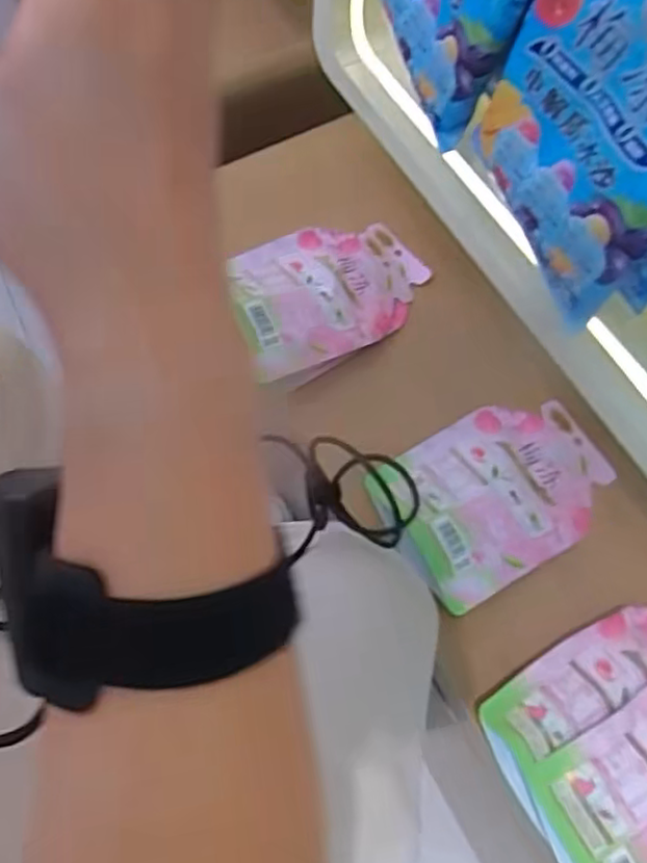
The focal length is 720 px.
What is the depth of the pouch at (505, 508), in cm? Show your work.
Opposite edges: (407, 553), (589, 439)
Physical size ≈ 17.4 cm
Size in the image = sqrt((589 - 407)^2 + (553 - 439)^2) = 215 px
Depth = focal length * physical size / size in the image = 720 * 17.4 / 215 = 58.3 cm
